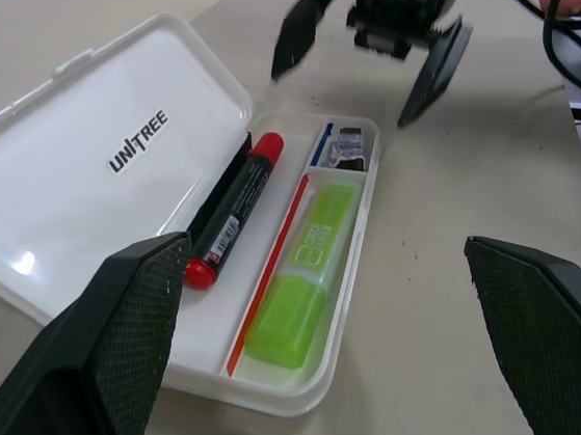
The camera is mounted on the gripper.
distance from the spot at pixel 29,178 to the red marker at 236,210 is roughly ten centimetres
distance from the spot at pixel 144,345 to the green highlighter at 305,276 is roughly twelve centimetres
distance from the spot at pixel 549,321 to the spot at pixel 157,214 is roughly eighteen centimetres
